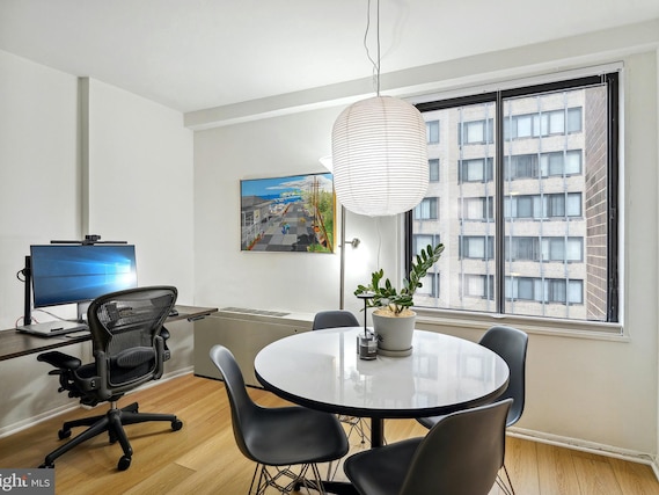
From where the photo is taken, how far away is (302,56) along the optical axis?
2676 mm

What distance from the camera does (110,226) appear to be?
3.24 metres

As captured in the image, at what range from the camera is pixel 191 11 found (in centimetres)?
219

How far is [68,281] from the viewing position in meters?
2.61

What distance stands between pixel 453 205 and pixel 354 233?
822 millimetres

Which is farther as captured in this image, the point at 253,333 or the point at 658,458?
the point at 253,333

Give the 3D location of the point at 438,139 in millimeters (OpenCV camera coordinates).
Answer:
(873, -860, 3003)

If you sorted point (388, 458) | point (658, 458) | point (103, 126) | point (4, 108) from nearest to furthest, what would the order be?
1. point (388, 458)
2. point (658, 458)
3. point (4, 108)
4. point (103, 126)

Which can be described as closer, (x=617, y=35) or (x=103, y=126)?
(x=617, y=35)

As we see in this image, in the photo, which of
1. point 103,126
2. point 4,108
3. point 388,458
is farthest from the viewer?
point 103,126

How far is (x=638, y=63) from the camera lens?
7.33 ft

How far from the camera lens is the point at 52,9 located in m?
2.20

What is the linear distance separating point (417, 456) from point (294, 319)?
2215 mm

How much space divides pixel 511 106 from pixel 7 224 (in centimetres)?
361

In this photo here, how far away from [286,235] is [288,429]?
206cm

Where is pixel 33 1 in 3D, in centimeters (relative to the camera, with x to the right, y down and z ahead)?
(-161, -133, 213)

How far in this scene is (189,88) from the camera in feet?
10.8

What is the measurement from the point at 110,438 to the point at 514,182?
10.6ft

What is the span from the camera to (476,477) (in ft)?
3.78

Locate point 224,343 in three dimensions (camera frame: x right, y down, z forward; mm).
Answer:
(-984, 903, 3615)

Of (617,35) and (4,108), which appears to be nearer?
(617,35)

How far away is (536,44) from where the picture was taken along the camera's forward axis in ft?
7.97

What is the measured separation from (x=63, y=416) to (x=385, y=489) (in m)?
2.75
